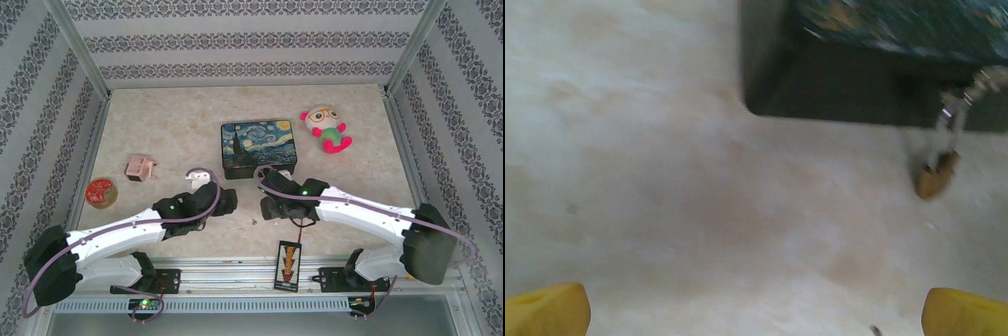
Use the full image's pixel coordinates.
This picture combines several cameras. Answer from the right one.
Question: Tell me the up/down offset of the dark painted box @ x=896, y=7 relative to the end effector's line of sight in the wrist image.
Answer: 7.6cm up

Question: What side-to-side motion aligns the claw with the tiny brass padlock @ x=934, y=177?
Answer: 11.9cm right

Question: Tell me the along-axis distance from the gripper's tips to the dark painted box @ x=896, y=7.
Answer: 11.3cm

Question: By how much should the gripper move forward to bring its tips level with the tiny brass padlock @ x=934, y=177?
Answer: 13.3cm

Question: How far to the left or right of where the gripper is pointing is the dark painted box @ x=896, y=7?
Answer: 6.7cm right

